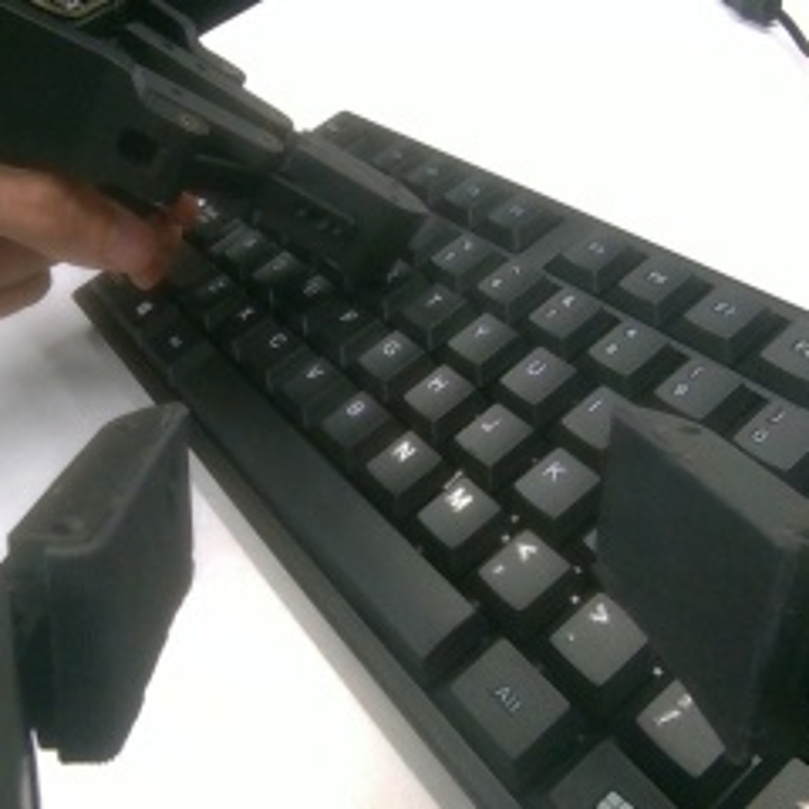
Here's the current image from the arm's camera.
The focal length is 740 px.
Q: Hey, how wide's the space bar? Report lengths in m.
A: 0.017 meters
